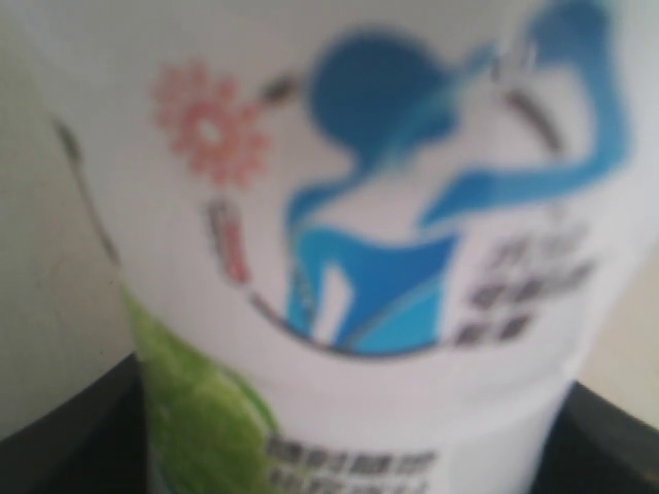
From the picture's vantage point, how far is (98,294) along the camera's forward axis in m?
0.148

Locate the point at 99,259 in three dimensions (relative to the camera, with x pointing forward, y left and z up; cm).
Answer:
(15.6, 7.0, -1.0)

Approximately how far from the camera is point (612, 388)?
19.6 centimetres

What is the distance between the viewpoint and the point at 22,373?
0.418 feet

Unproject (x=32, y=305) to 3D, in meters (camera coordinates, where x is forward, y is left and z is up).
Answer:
(0.140, 0.081, -0.021)

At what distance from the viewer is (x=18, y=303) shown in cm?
13.9

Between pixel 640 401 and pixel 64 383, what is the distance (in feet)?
0.657

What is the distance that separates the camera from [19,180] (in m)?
0.166

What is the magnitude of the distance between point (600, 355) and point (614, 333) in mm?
18

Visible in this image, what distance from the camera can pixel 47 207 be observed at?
6.41 inches

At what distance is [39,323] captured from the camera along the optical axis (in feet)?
0.450

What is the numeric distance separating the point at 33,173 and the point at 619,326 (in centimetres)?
23.8

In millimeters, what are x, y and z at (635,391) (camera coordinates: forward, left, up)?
(199, -120, -64)

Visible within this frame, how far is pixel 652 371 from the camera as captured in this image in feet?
0.693

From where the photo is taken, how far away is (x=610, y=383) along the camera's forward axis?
0.198 m
